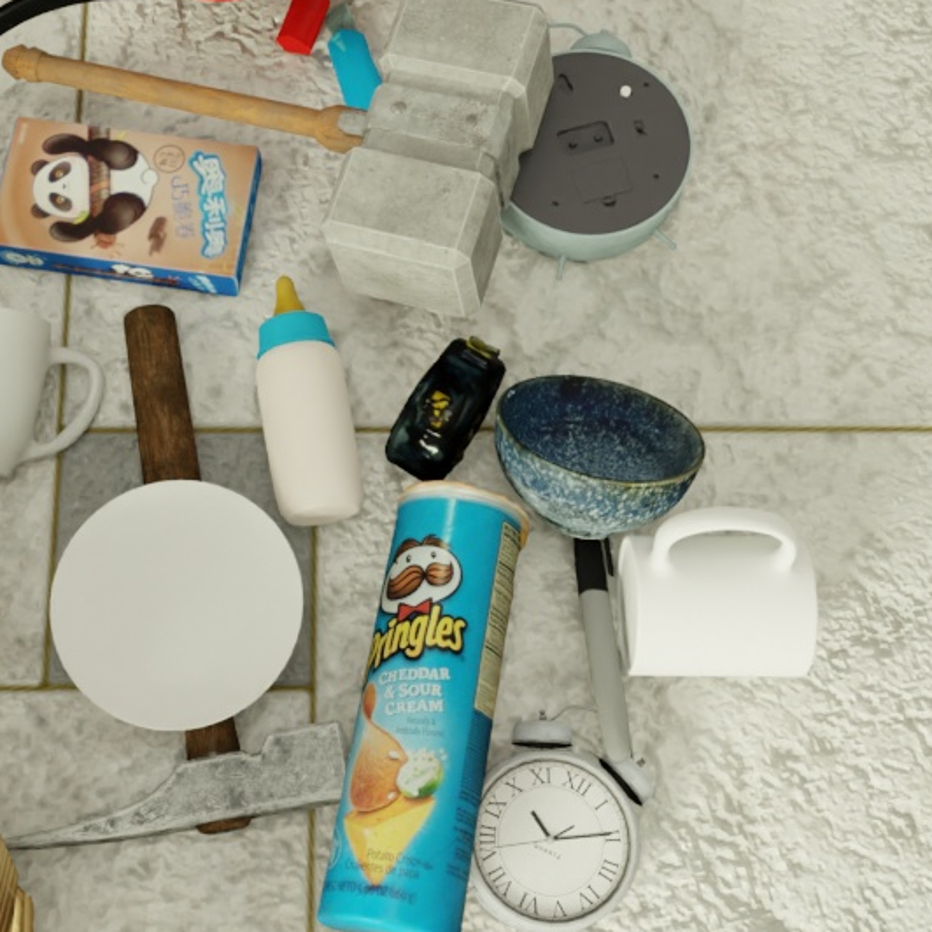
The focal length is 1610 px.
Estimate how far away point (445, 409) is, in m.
0.871
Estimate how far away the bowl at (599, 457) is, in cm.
87.7
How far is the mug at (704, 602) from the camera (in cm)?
83.7
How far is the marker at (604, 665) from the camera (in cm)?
86.2
